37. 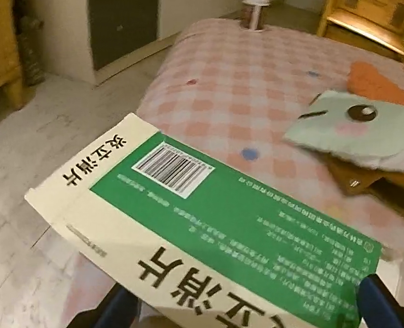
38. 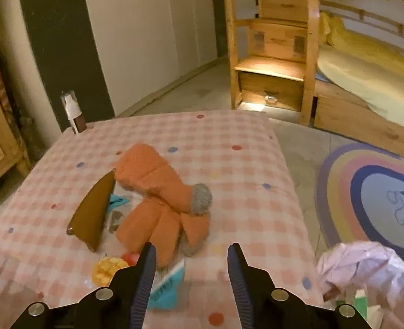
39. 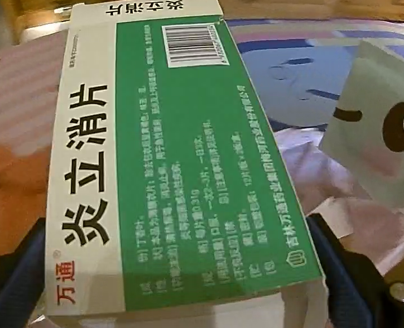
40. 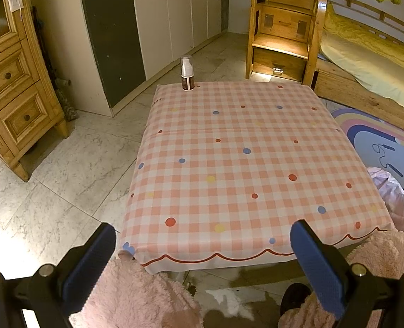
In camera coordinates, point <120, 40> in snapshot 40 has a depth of 1033 millimetres.
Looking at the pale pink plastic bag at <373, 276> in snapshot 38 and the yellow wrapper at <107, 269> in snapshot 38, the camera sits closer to the yellow wrapper.
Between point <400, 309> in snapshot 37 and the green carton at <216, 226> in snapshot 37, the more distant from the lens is the green carton at <216, 226> in snapshot 37.
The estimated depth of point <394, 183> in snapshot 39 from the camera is 171 millimetres.
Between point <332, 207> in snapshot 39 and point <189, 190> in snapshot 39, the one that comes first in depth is point <189, 190> in snapshot 39.
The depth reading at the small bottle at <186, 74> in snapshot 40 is 526 millimetres.
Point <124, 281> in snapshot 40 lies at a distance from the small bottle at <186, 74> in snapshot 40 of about 484 millimetres.
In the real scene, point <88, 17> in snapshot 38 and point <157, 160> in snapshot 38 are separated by 1182 millimetres, point to point.
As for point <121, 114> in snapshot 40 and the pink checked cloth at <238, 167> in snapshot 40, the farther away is point <121, 114> in snapshot 40.
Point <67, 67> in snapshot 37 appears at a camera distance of 1063 millimetres.
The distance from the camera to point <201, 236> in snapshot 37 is 115 millimetres.
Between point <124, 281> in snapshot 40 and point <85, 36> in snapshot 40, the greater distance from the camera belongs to point <85, 36> in snapshot 40.
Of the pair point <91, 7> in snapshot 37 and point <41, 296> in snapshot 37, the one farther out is point <91, 7> in snapshot 37.
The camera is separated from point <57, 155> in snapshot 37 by 786 millimetres.
